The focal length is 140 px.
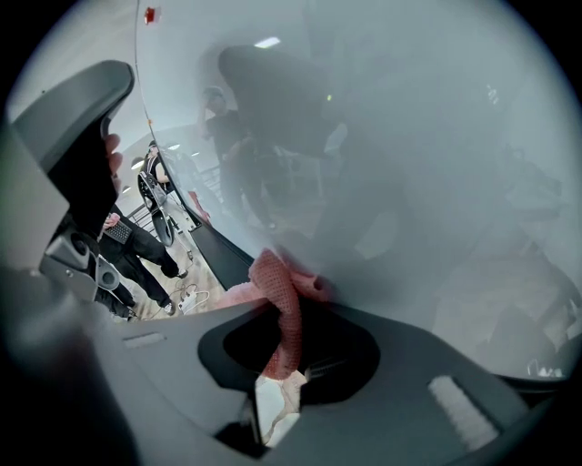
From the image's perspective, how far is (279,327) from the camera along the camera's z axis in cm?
8.7

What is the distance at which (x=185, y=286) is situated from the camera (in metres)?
1.31

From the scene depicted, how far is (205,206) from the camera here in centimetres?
21.3

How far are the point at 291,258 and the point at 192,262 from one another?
2094mm

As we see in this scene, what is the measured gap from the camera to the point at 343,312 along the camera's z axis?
74 mm

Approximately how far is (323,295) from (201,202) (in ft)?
0.83

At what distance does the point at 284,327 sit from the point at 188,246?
8.085 feet

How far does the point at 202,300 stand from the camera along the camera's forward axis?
1112mm

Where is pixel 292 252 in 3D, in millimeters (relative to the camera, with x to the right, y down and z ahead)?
(-1, 17, 106)

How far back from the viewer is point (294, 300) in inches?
3.51

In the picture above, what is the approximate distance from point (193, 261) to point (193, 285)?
468 mm

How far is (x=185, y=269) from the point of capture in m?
1.54

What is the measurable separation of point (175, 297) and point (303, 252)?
1.89 metres

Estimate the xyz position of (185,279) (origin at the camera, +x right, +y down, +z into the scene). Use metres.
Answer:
(-1.322, 0.603, 1.390)

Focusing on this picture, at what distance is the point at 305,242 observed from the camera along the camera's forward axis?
9.3cm

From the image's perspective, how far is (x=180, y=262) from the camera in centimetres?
170.2

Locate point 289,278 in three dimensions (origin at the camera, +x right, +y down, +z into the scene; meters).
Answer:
(-0.003, 0.035, 0.097)

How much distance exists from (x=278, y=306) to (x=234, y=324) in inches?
1.33
